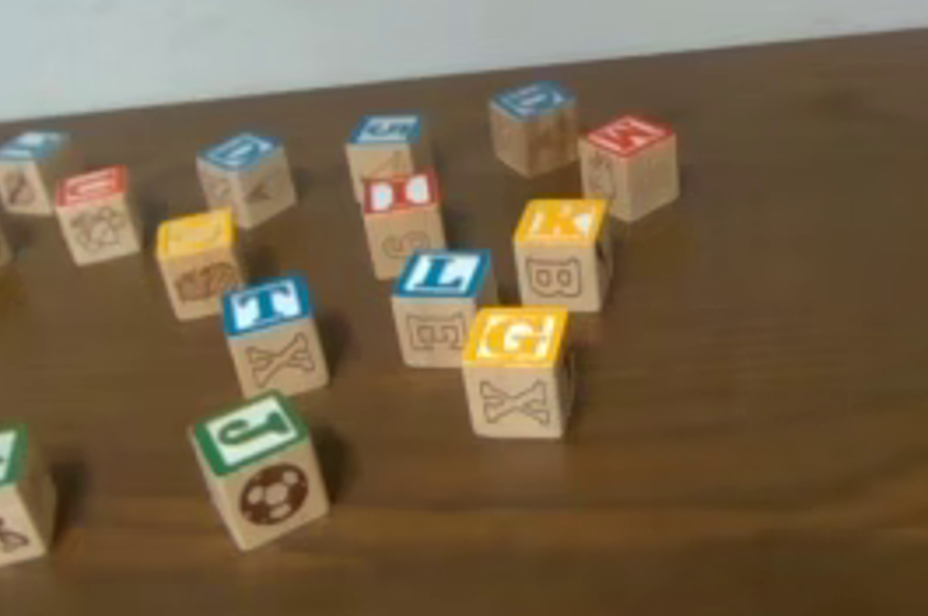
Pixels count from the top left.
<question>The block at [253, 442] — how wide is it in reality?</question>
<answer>roughly 1.2 inches</answer>
